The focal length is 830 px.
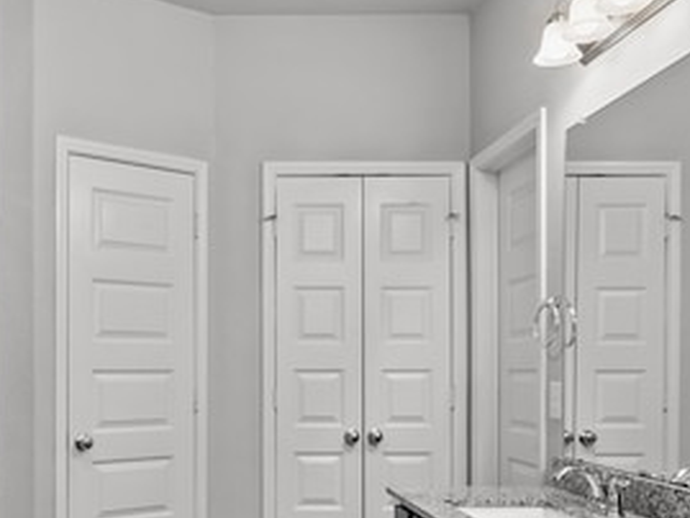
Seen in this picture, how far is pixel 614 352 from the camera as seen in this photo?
2.46 m

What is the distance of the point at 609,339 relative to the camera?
2.49 meters

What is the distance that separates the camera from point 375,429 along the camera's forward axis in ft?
11.9

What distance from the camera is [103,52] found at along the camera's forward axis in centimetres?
337

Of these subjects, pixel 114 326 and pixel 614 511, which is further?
pixel 114 326

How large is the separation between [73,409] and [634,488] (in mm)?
1944

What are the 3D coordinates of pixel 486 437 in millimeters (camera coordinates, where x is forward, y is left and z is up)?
(3620, -578, -762)

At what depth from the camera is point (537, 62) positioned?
293 cm

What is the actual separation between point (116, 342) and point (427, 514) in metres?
1.50

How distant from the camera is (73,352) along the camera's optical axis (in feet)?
10.1

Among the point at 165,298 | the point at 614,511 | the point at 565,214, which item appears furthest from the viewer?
the point at 165,298

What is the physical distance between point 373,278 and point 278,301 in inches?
16.7

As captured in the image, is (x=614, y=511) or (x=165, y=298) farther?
(x=165, y=298)

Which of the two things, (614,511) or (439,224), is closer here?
(614,511)

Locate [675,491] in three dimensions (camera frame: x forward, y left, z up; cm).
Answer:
(224, -82, -60)

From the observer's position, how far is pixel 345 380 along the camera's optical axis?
3632 millimetres

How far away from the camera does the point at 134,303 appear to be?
3.31 meters

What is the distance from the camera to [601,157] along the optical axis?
2656 mm

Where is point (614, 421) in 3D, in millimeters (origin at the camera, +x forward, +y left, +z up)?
(2471, -731, -466)

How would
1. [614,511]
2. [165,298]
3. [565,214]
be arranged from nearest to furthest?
[614,511], [565,214], [165,298]

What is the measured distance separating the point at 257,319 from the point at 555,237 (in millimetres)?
1272

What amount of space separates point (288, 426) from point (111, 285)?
988mm

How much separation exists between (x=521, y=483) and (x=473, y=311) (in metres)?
0.78
